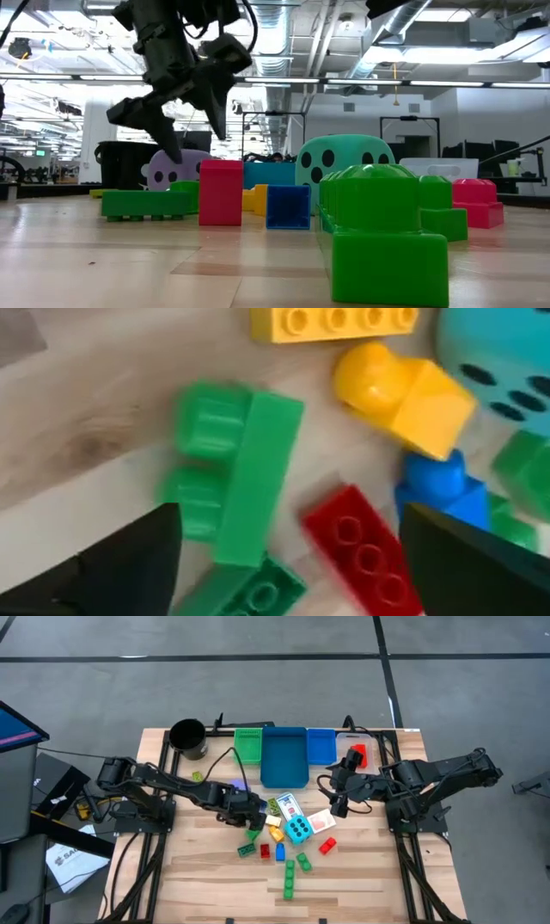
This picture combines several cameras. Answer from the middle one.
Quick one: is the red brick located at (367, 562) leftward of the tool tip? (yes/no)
no
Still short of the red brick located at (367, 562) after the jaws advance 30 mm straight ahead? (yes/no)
yes
